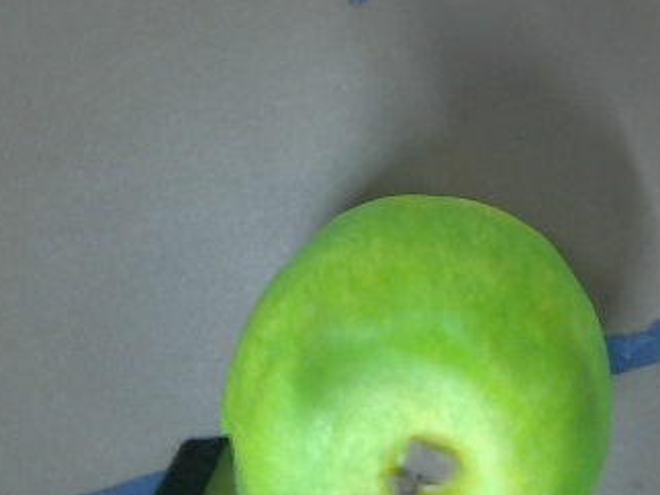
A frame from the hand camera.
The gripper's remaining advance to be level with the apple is 0.5 cm.
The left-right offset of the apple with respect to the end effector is 1.7 cm to the left.
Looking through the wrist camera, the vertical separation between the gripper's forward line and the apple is 0.7 cm up.
